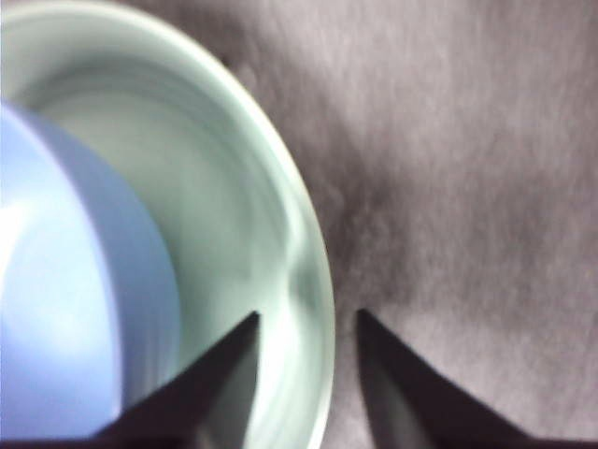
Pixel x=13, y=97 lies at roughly 17 cm from the camera.
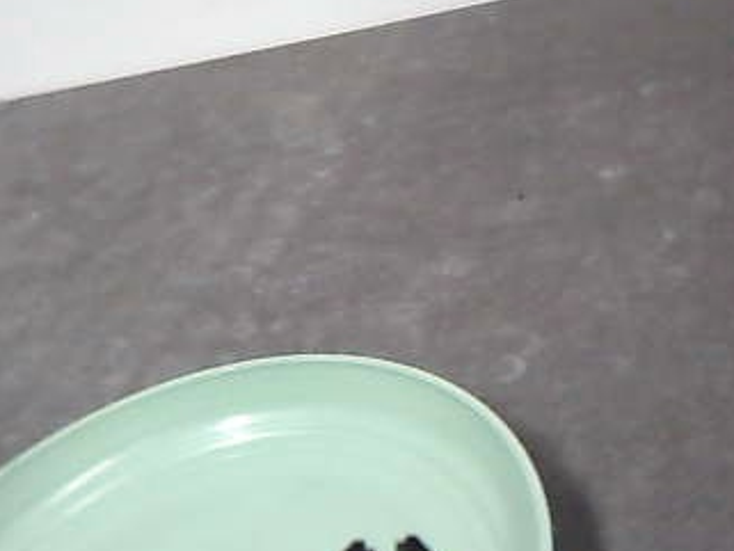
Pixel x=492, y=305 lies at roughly 39 cm from the camera.
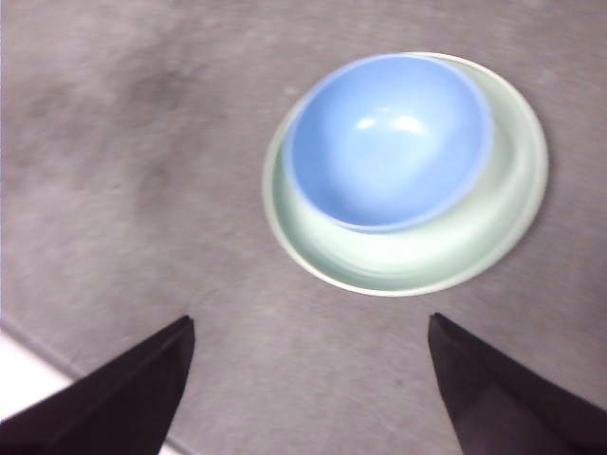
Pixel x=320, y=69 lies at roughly 40 cm from the camera.
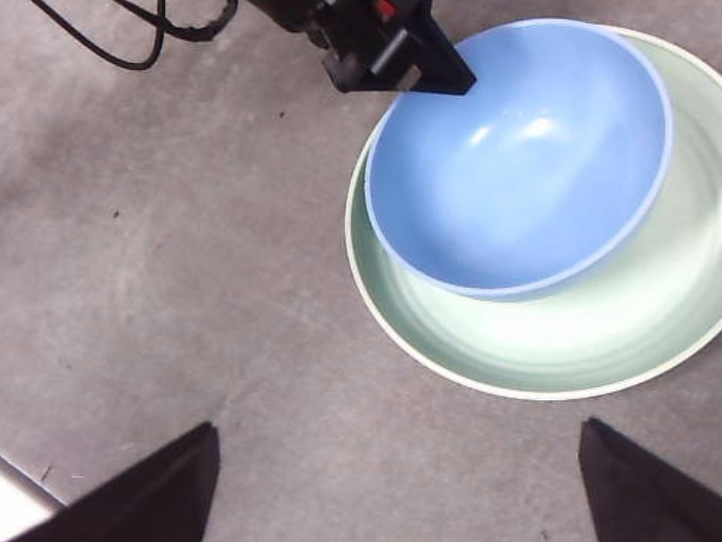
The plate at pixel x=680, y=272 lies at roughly 30 cm from the camera.
